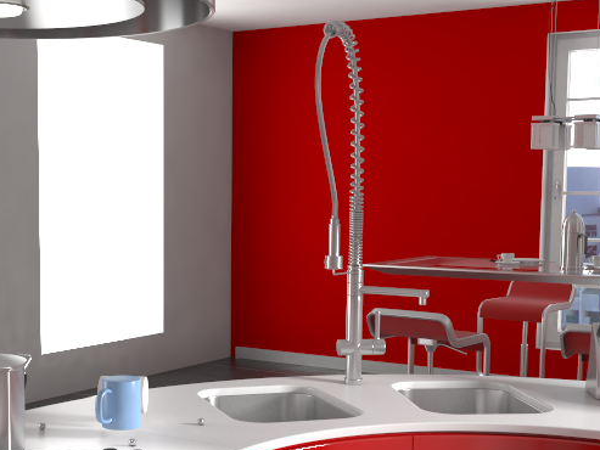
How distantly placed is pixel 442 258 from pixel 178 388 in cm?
347

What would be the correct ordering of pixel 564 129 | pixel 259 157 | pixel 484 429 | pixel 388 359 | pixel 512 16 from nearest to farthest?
1. pixel 484 429
2. pixel 564 129
3. pixel 512 16
4. pixel 388 359
5. pixel 259 157

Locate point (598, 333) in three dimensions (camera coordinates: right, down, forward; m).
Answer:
(0.73, 0.27, 2.72)

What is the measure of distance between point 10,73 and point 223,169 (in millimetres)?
2388

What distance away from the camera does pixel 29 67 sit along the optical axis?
669cm

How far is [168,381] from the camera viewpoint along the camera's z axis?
7585 millimetres

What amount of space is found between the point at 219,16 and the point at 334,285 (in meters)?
2.16

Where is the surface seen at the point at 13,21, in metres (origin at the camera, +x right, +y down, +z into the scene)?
(-0.45, -0.32, 1.71)

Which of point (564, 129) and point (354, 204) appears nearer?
point (354, 204)

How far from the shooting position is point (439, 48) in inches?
306

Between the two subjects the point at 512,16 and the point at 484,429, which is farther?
the point at 512,16

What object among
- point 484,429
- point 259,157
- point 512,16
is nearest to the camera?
point 484,429

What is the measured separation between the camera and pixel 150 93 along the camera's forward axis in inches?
313

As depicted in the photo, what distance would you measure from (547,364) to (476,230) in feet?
3.40

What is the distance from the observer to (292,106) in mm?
8381

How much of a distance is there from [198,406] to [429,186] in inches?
217

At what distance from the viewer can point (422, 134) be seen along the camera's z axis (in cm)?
785

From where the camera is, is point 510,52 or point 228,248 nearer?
point 510,52

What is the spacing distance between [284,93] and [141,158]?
1.24 m

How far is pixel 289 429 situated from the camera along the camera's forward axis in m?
2.28

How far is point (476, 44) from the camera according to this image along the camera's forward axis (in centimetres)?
764

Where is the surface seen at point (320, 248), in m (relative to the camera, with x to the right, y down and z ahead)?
(0.15, 0.18, 8.29)

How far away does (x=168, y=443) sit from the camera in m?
2.13
